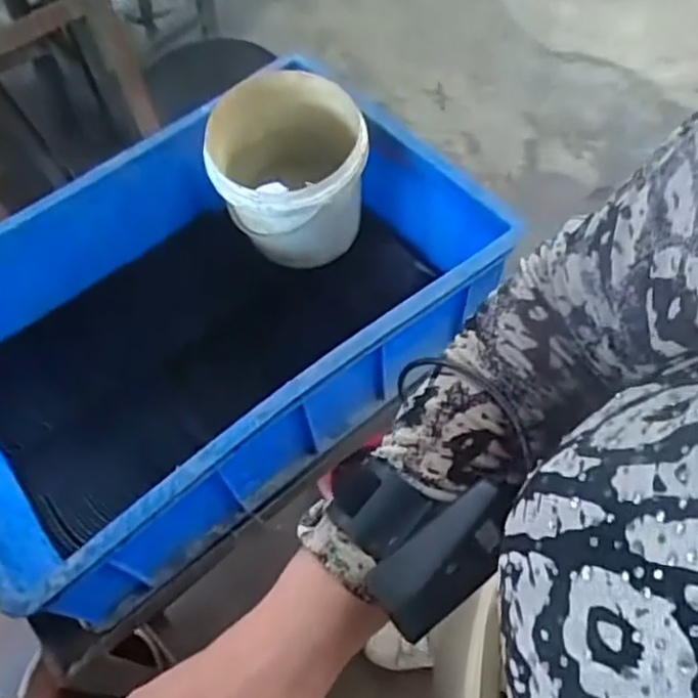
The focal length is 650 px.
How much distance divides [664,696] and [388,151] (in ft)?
2.042

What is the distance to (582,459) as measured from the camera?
20.0 centimetres

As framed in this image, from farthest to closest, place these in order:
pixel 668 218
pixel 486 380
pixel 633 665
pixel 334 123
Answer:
1. pixel 334 123
2. pixel 486 380
3. pixel 668 218
4. pixel 633 665

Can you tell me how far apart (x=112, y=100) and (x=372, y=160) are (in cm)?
122.0

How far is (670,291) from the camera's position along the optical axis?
0.224 metres

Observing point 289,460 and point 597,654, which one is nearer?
point 597,654

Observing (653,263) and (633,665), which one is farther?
(653,263)

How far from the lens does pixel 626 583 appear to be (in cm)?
17.0

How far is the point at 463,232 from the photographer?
734 mm

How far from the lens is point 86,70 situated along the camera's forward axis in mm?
1657

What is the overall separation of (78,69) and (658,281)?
178.3 centimetres

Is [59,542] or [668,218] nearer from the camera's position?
[668,218]

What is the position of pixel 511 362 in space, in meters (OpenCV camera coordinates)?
(0.075, 0.006, 0.298)

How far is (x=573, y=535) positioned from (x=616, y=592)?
0.063 feet

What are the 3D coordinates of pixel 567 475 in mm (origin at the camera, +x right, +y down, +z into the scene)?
(68, 39, 200)

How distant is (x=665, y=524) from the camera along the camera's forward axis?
0.555 feet

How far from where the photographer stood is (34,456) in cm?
64.2

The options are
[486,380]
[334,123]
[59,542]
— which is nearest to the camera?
[486,380]

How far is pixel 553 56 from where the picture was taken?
236.7 centimetres

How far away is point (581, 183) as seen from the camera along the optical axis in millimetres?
1791

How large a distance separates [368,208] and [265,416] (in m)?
0.341

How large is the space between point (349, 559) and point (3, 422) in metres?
0.504

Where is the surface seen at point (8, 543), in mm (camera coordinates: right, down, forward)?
(-264, 151, 502)
